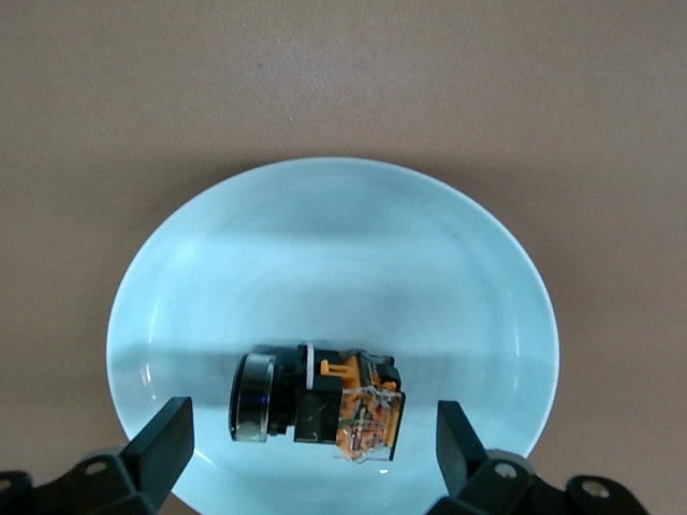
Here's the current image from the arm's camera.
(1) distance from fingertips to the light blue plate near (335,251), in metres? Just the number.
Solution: 0.064
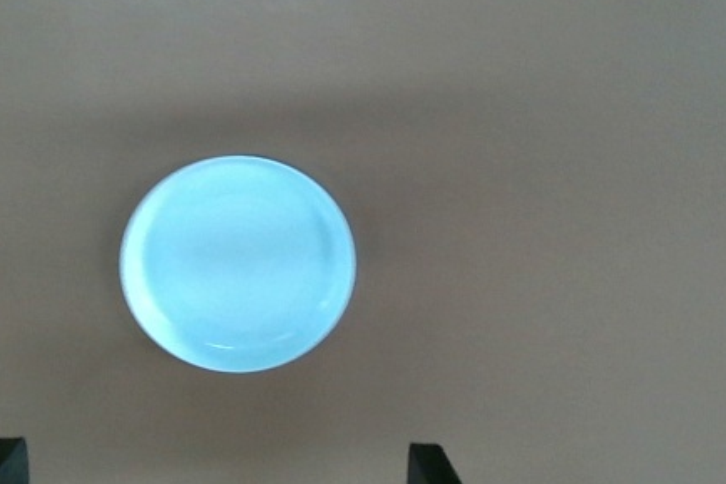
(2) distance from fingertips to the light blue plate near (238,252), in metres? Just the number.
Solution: 0.369
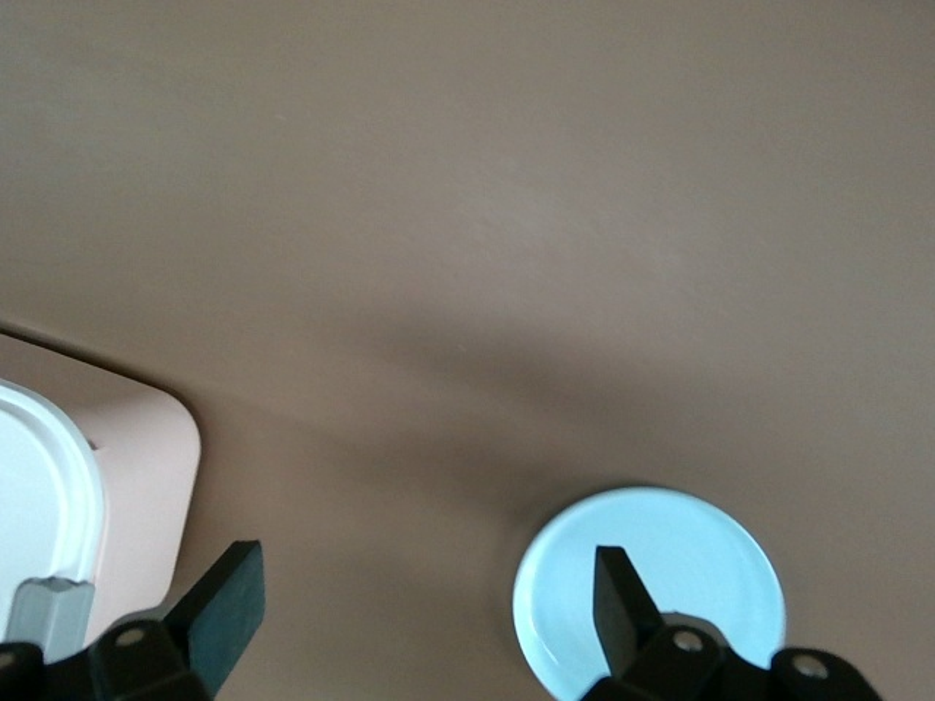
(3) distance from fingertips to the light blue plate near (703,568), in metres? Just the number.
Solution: 0.314
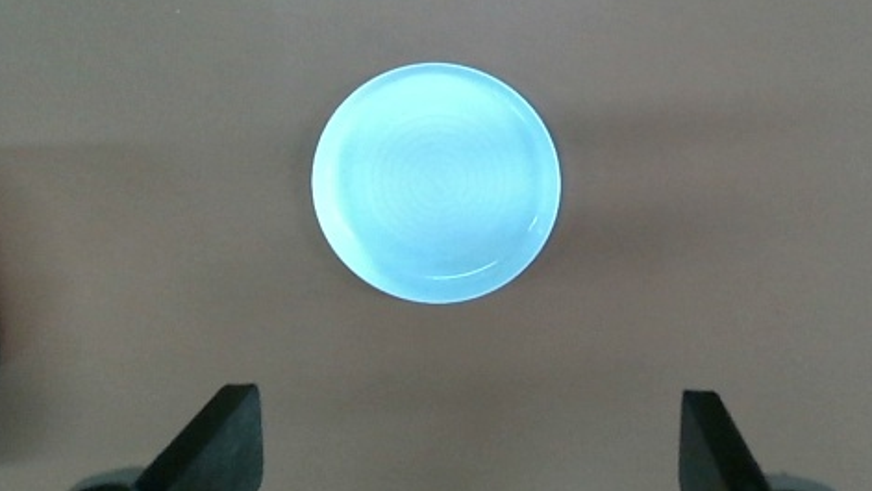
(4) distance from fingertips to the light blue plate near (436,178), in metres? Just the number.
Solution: 0.392
